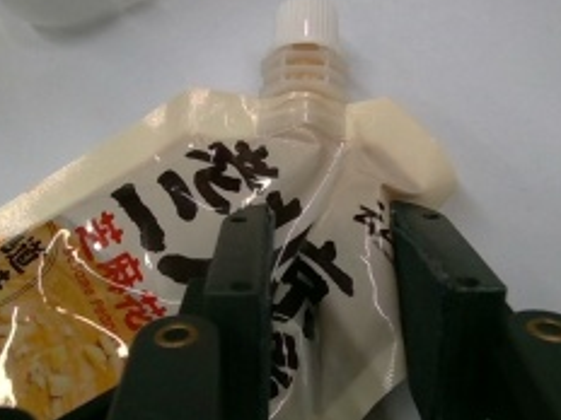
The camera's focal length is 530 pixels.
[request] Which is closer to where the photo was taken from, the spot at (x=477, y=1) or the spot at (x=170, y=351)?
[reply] The spot at (x=170, y=351).
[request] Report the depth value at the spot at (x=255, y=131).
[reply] That's 12.5 cm.
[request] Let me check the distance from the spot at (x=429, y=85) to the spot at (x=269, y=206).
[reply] I get 6.0 cm.
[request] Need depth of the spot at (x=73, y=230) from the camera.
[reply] Close to 11.3 cm.
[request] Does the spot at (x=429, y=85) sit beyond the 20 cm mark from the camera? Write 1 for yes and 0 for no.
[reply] 0
